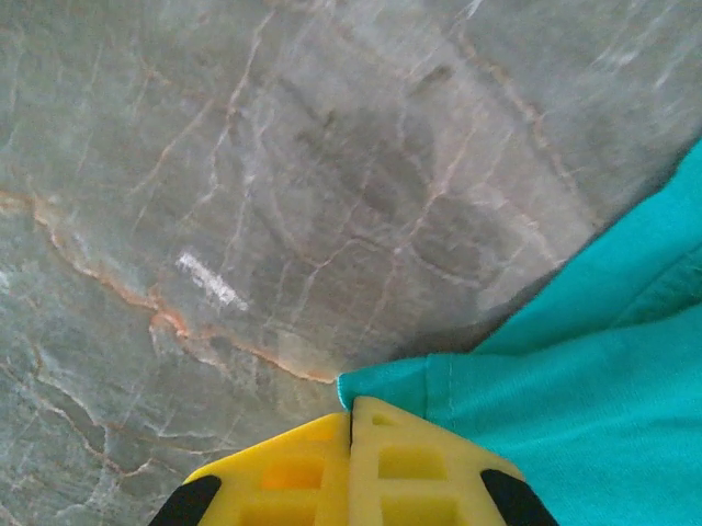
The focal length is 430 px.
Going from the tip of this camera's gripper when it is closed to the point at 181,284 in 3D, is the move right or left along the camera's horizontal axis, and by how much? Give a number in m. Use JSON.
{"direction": "left", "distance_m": 0.038}

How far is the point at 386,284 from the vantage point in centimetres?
9.5

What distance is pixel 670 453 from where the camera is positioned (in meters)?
0.094

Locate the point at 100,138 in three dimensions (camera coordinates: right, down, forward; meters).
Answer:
(-0.052, -0.027, 0.091)

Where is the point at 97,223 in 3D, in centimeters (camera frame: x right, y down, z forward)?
(-5.5, -0.9, 9.5)

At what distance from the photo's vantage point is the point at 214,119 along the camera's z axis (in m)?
0.089

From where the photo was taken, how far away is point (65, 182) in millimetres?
93

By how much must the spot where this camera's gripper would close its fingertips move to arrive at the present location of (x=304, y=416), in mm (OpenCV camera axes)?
(-11, 2, 10)

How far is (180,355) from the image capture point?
0.101 meters

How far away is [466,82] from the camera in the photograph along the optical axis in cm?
8.6

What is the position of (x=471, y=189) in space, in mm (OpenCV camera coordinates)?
(26, -16, 90)

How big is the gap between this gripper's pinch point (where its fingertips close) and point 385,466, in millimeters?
23

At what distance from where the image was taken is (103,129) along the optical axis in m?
0.090

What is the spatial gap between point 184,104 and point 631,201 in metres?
0.095

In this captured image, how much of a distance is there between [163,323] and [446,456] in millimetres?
68

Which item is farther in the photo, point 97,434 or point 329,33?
point 97,434

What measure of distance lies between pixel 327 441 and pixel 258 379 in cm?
3.2

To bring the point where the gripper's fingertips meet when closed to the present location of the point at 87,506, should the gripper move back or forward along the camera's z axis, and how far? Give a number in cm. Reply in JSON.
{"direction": "forward", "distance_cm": 1.8}

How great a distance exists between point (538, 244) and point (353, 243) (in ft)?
0.130

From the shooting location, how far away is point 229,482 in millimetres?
63

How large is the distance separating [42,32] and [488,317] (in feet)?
0.364

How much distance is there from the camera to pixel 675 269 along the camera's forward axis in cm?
9.0

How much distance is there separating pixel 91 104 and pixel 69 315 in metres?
0.048

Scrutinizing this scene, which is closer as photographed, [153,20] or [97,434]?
[153,20]
